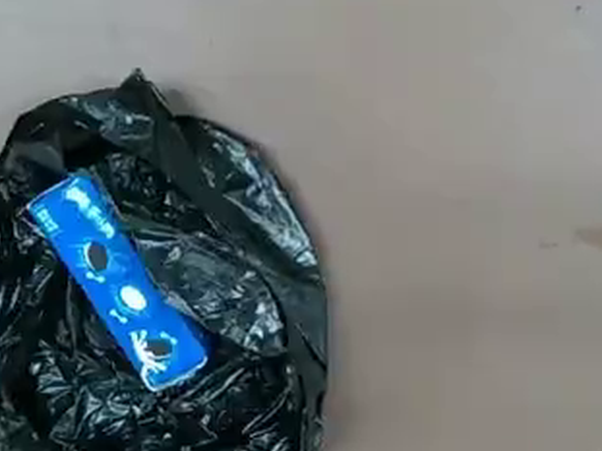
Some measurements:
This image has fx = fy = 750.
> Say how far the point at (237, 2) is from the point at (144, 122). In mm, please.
136 millimetres
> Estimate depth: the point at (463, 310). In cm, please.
64.6 centimetres
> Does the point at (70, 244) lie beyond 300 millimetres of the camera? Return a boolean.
true
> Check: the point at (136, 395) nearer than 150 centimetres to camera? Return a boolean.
true
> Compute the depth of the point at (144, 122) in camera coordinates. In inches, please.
21.1 inches
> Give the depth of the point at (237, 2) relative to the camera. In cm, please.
60.1 centimetres
